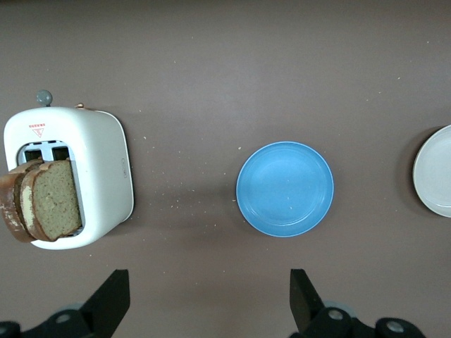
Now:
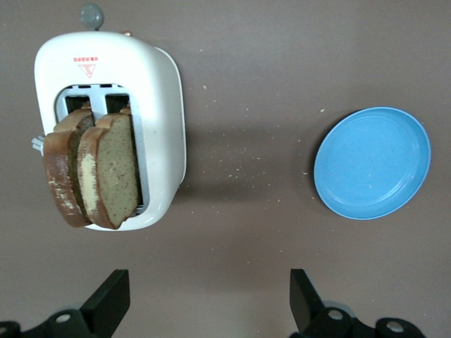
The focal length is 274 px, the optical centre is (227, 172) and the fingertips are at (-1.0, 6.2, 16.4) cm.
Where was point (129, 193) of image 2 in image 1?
[68, 217]
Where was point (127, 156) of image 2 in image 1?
[67, 190]
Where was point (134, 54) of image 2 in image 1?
[70, 120]
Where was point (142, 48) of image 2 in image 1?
[77, 115]
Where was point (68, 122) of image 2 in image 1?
[20, 167]
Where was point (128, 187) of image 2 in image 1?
[67, 212]
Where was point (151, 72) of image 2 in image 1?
[83, 131]
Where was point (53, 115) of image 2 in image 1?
[15, 164]
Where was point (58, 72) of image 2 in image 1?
[19, 135]
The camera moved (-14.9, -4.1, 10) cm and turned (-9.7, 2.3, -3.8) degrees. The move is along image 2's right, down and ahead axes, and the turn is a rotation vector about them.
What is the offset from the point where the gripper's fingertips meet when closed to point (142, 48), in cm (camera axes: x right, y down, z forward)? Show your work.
Match in image 1: (77, 115)
Lens distortion: small
Without the rotation = (77, 115) rotated by (9.7, -2.3, 3.8) degrees = (59, 51)
Disparity in x = 59 - 142 = -83 px
Pixels from centre = 59 - 227 = -168 px
Depth = (focal length × move right - pixels from centre × move ahead) / disparity = (274 × (-14.9) - (-168) × 10) / (-83) = (-4082.6 - (-1680)) / (-83) = -2402.6 / (-83) = 28.9 cm
Right of the camera = (x - centre x) × depth / focal length = (142 - 227) × 28.9 / 274 = -9.0 cm
Down from the camera = (y - centre y) × depth / focal length = (48 - 172) × 28.9 / 274 = -13.1 cm
Offset = (right, down, depth) - fingertips = (-9.0, -13.1, 28.9) - (-1.0, 6.2, 16.4) = (-8.0, -19.3, 12.5) cm
Would the fingertips close on that exact spot? no
